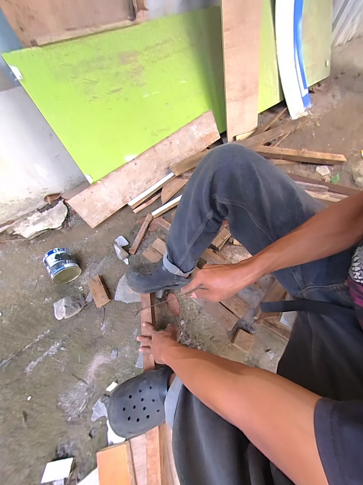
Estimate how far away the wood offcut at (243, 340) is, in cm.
62.3
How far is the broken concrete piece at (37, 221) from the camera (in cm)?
91.5
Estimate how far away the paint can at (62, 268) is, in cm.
74.6
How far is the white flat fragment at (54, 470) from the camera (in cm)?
49.1
